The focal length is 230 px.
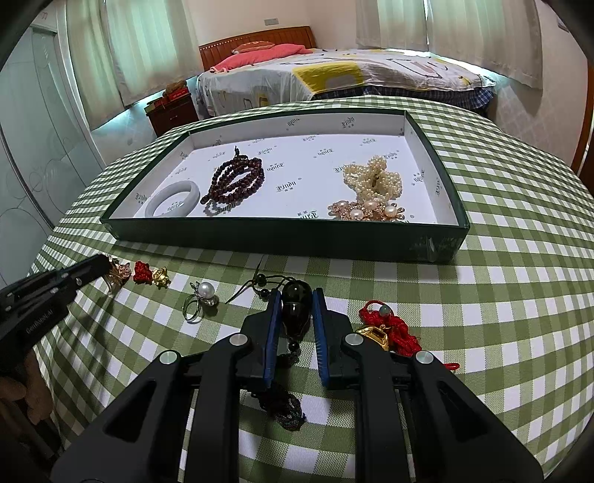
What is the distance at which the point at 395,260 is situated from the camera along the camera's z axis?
0.451 ft

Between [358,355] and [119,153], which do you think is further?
[119,153]

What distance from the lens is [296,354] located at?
0.11 meters

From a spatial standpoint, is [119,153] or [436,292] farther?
[119,153]

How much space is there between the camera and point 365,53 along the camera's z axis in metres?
1.01

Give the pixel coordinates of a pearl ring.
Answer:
(199, 295)

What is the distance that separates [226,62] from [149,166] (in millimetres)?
2102

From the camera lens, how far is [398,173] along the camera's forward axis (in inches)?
7.86

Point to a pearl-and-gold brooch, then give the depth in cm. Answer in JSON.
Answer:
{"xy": [367, 214], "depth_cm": 15.4}

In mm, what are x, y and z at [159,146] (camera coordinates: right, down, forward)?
(-320, -217, 430)

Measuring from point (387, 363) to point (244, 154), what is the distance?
0.920 feet

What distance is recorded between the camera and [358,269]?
141 millimetres

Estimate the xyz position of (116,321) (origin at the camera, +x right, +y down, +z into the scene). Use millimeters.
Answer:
(-150, 68, 137)

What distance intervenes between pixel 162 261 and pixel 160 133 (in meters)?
2.21

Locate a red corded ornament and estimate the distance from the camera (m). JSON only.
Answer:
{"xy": [397, 327], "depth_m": 0.101}

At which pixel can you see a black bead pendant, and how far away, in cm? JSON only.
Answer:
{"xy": [295, 305], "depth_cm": 11.2}

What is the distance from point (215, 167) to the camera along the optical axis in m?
0.27

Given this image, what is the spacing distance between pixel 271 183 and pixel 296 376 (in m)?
0.17

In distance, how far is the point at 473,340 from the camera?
9.2cm

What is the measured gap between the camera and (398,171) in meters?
0.20
